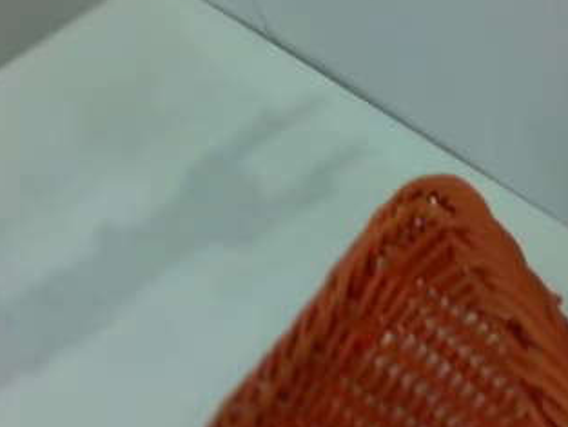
> Any idea how far the surface at (x=236, y=222) is from the surface at (x=358, y=15), in metres?
Roughly 0.136 m.
> what depth is the surface at (x=111, y=371) at
In metres, please.
About 0.581 m.
> Is the surface at (x=358, y=15) less than 1 m out from the lens? (yes/no)
Yes
> What is the distance between the camera and the surface at (x=236, y=222), in metres?
Somewhere near 0.618 m.
> Give the depth of the surface at (x=131, y=177) relative to the camera. In metres, please.
Maybe 0.692 m.
> Camera-to-surface at (x=8, y=178) range, in metres?
It's 0.753 m away.
> What distance separates the surface at (x=131, y=177) from the surface at (x=209, y=355), in metres?
Somewhere around 0.173 m.
